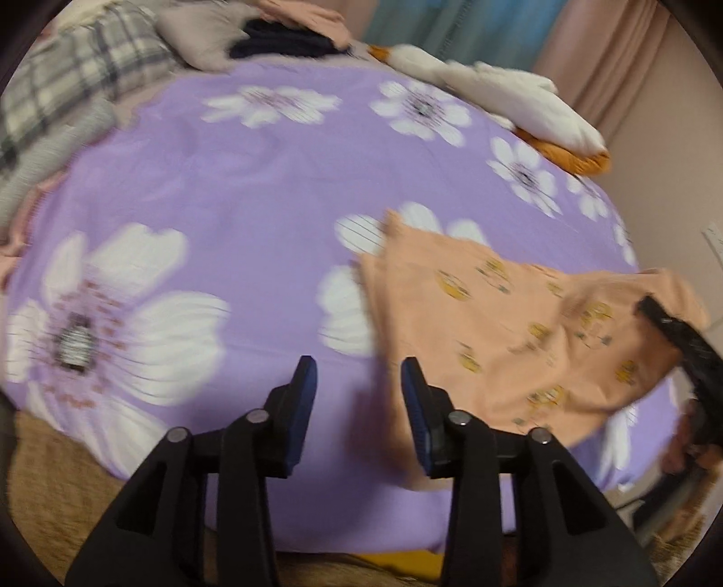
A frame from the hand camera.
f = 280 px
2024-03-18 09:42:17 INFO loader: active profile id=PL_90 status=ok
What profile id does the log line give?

PL_90

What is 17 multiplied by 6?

102

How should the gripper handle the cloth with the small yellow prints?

Pinch it gently by an edge or corner and lift slowly so that it doesn't bunch up or snag.

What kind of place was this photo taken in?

It looks like a bedroom, with the camera facing a bed.

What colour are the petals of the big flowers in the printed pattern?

White

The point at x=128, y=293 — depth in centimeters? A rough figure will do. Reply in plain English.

Around 15 centimeters.

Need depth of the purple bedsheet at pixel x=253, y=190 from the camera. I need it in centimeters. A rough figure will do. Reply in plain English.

Depth: 24 centimeters.

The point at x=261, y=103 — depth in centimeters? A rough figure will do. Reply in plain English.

Maybe 37 centimeters.

